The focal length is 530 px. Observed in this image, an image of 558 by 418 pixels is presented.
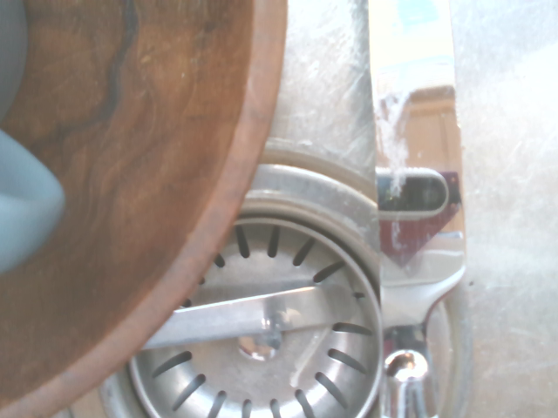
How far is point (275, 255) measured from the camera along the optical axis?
0.168 m

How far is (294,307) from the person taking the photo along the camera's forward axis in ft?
0.534

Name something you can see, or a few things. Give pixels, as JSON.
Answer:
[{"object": "brown wooden bowl", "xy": [132, 175]}, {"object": "drain strainer", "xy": [261, 322]}, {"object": "knife", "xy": [413, 175]}]

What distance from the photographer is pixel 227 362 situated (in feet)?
0.558

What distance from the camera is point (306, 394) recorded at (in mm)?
170

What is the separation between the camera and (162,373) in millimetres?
169

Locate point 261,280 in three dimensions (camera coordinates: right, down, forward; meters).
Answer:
(-0.006, 0.025, 0.168)

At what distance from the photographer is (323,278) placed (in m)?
0.168

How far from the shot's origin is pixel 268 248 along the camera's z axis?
0.549 ft

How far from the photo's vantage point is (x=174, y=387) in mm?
169
